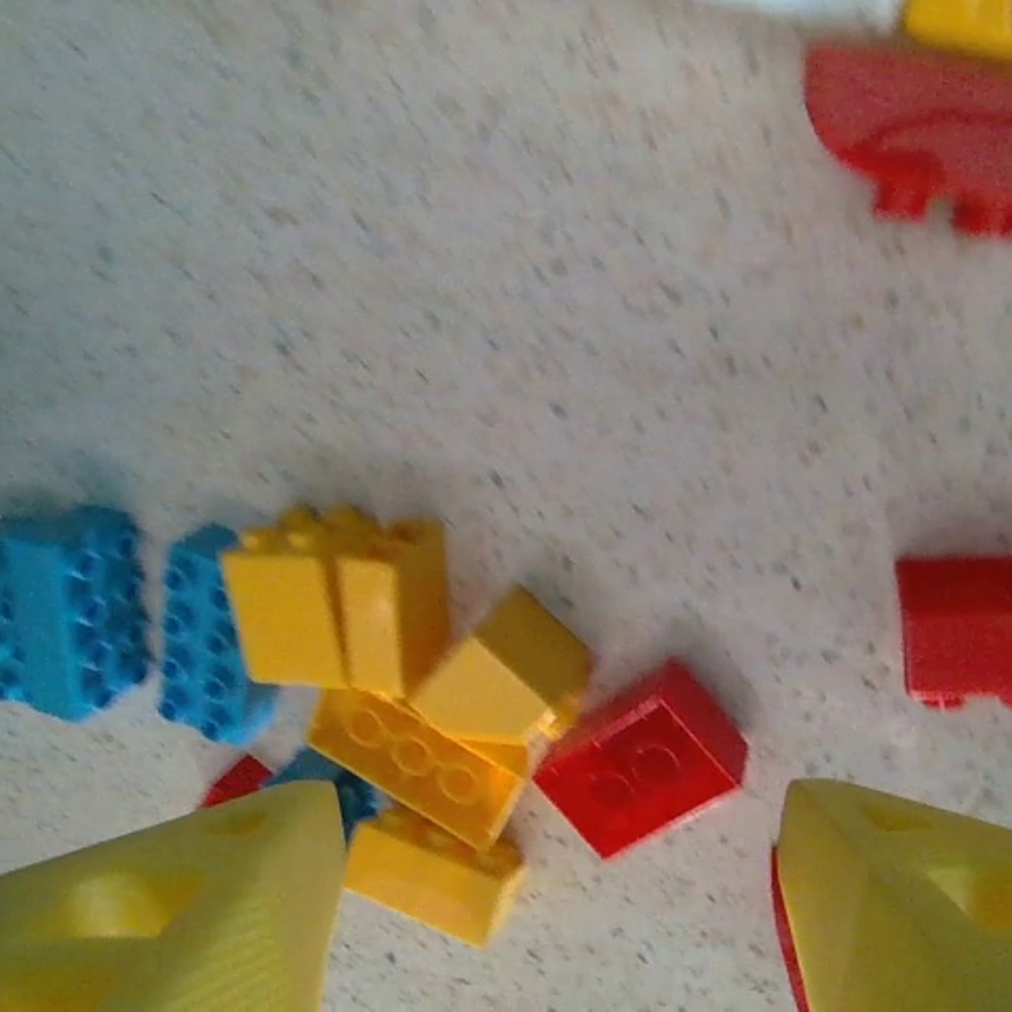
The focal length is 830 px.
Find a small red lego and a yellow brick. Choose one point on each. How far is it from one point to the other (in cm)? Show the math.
Small red lego: pixel (981, 135), depth: about 13.8 cm
Yellow brick: pixel (513, 684), depth: about 20.5 cm
Offset across the image: about 13.4 cm
Depth offset = 20.5 - 13.8 = 6.7 cm
Total distance = sqrt(offset across the image^2 + depth offset^2) = sqrt(13.4^2 + 6.7^2) = 15.0 cm
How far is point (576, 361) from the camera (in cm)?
20.6
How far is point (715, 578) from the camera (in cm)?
21.3
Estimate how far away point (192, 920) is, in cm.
6.2
